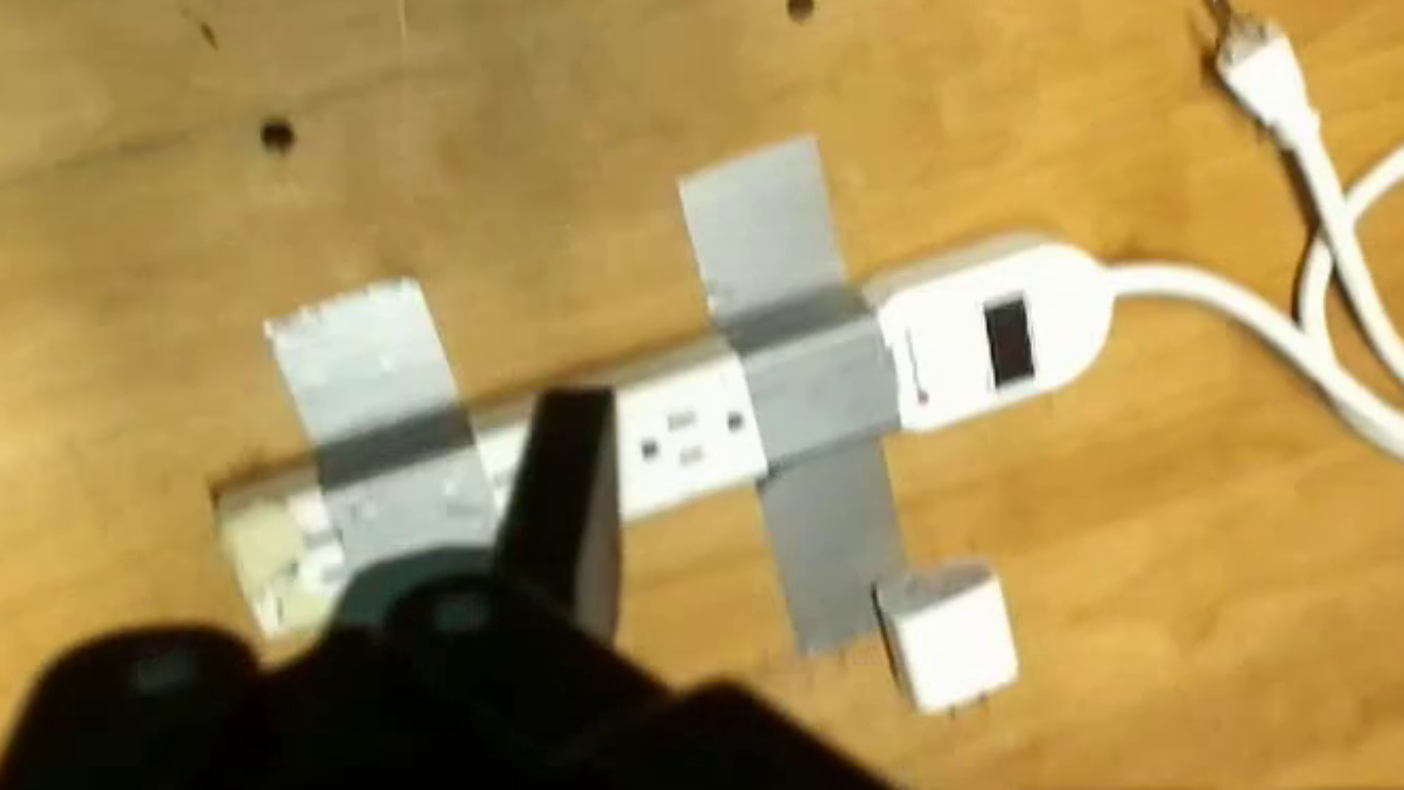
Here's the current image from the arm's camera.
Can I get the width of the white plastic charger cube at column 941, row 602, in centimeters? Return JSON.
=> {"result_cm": 4.4}
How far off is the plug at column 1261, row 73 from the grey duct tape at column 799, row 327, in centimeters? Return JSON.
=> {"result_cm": 16.8}
